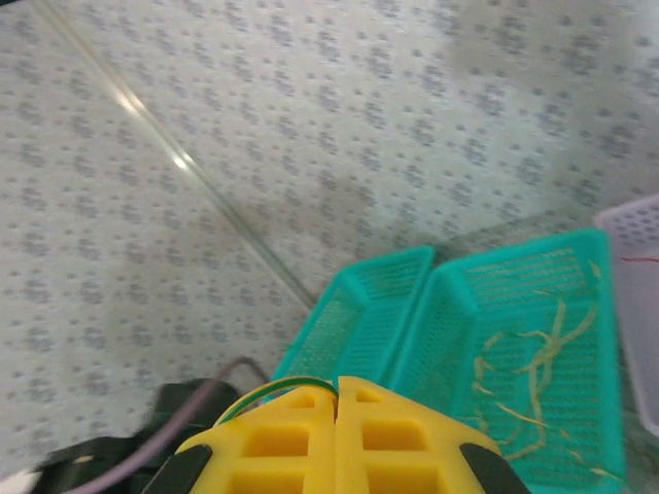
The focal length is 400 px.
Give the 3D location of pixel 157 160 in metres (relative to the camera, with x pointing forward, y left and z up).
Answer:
(0.925, 0.402, 0.202)

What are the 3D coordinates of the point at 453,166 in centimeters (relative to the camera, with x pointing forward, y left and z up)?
(66.9, -20.4, 13.6)

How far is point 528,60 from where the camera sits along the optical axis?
1.699ft

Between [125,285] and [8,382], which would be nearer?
[8,382]

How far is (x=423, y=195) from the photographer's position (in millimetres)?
734

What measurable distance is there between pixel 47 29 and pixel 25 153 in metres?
0.282

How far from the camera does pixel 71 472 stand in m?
0.302

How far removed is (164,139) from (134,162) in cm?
9.1

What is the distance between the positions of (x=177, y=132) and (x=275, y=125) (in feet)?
0.932

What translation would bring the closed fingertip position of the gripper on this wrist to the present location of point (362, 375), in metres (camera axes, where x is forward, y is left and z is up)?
(0.657, -0.059, -0.203)

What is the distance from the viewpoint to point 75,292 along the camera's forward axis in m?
0.760

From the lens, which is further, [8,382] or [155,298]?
[155,298]

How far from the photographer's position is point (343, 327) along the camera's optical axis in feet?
2.823

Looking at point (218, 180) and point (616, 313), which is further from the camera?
point (218, 180)

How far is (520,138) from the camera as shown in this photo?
1.931 feet

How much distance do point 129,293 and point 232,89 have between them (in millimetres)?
462

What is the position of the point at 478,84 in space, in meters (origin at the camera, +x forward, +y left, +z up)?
(0.566, -0.209, 0.230)

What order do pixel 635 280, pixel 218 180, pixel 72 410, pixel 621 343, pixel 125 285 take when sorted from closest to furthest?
pixel 621 343, pixel 635 280, pixel 72 410, pixel 125 285, pixel 218 180

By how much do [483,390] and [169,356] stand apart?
24.75 inches

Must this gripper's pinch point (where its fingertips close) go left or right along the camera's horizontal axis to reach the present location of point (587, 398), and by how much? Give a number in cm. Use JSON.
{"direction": "right", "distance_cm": 29.9}

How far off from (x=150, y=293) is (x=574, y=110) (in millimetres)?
827

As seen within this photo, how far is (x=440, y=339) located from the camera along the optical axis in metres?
0.615

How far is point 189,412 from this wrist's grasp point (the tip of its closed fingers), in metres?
0.240

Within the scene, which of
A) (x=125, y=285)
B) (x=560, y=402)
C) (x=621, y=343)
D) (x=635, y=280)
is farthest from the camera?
(x=125, y=285)

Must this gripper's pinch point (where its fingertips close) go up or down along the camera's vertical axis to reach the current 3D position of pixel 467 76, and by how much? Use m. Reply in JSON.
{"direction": "up", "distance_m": 0.277}

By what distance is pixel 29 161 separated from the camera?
754 mm

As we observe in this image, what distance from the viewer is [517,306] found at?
24.81 inches
